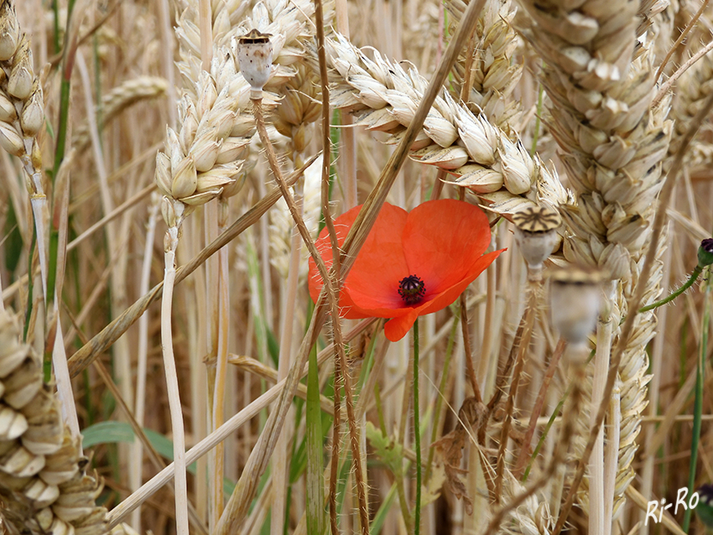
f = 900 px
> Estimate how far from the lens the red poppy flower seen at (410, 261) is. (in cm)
~28.9 cm.
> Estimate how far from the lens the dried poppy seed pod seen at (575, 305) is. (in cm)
~16.8 cm.
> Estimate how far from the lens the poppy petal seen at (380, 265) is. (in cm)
~29.3 cm.
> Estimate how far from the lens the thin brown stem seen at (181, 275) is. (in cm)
~26.2 cm.
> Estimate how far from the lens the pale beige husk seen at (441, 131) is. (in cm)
~25.0 cm.
